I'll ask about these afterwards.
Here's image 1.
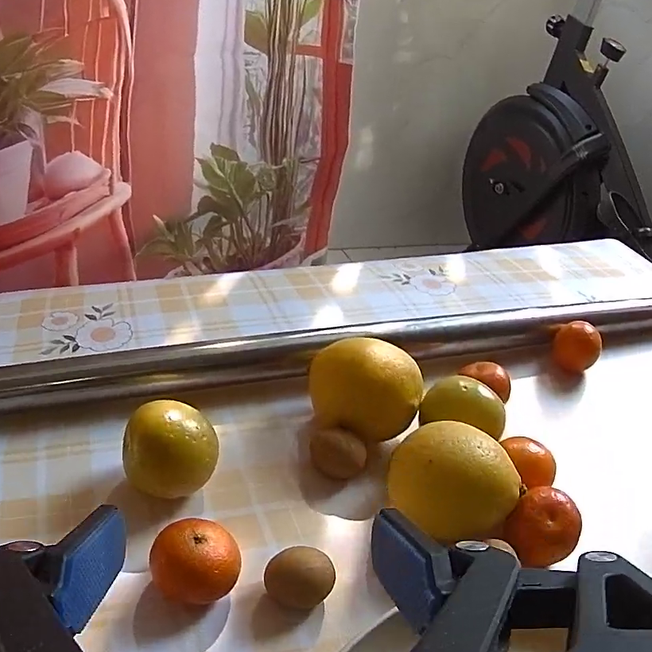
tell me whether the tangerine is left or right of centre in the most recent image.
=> left
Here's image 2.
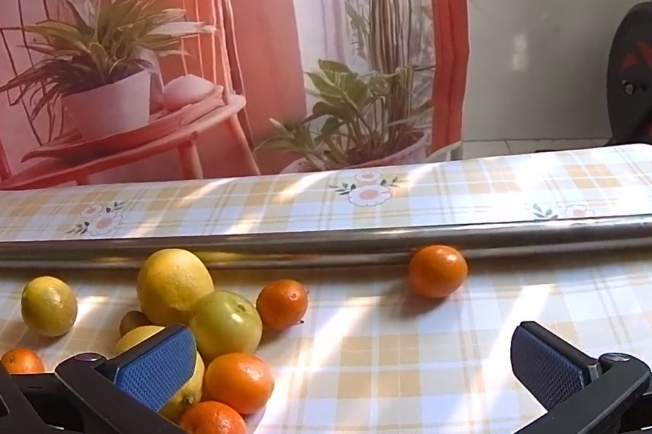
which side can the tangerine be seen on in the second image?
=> right
